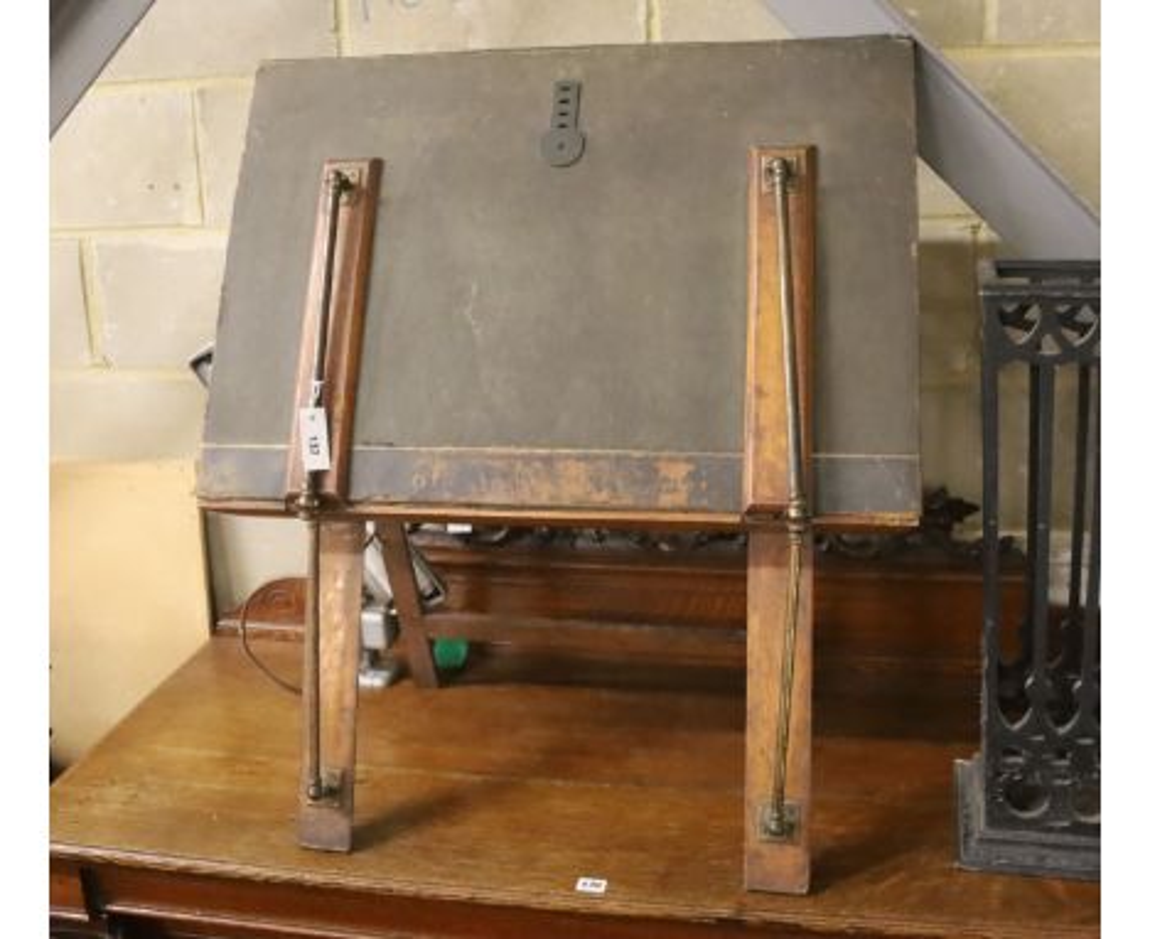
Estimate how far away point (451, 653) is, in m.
1.67
